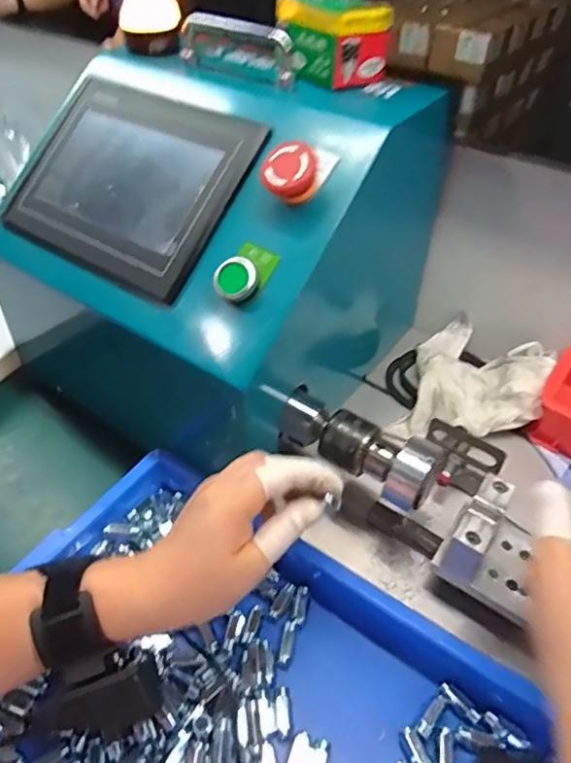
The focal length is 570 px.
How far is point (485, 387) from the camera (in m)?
0.506
